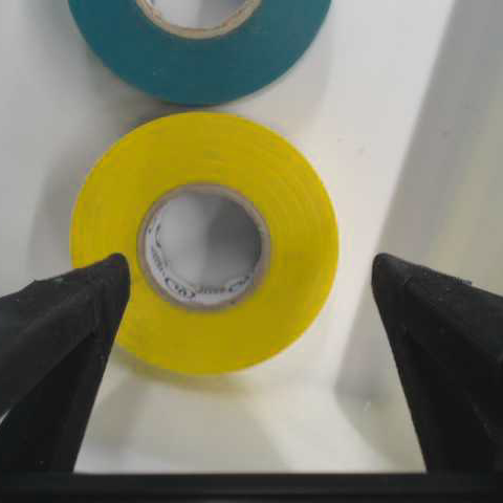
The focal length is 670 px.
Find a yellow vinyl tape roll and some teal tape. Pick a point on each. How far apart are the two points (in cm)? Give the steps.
Yellow vinyl tape roll: pixel (217, 151), depth ≈ 17.9 cm
Teal tape: pixel (215, 70), depth ≈ 17.8 cm
Difference across the image ≈ 2.2 cm
Depth difference = 17.9 − 17.8 = 0.1 cm
Total distance = √(difference across the image² + depth difference²) = √(2.2² + 0.1²) = 2.2 cm
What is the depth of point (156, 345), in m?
0.187
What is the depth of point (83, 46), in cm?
19.8
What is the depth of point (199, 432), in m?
0.190
